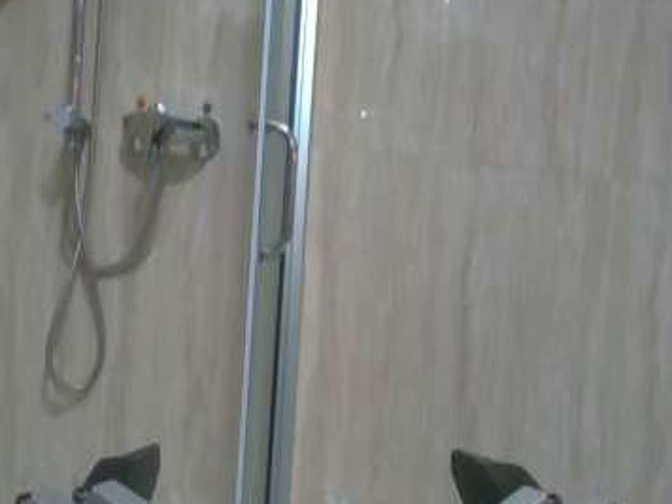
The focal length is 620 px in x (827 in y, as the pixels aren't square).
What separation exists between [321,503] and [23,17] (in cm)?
105.3

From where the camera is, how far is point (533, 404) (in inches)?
55.54

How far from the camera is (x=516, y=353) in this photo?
4.622 feet

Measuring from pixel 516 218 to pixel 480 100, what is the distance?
0.21 meters

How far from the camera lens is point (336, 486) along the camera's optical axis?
4.504 feet

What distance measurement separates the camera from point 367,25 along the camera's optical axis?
4.540ft

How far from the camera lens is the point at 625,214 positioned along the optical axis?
142.8 cm

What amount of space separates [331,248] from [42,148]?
66.9 centimetres

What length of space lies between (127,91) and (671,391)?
4.297 ft

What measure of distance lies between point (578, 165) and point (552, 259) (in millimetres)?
167

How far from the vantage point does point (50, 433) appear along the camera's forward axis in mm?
1324

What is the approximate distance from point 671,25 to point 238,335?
1082 millimetres

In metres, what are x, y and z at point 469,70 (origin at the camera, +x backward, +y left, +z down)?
(-1.401, -0.291, -0.303)

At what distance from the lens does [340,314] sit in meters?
1.38

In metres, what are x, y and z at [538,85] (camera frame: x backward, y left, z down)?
(-1.413, -0.445, -0.277)

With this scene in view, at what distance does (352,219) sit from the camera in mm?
1382

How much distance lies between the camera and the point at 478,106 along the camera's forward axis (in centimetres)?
140.3

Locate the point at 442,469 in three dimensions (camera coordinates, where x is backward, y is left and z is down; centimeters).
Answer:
(-139.2, -23.4, 36.1)
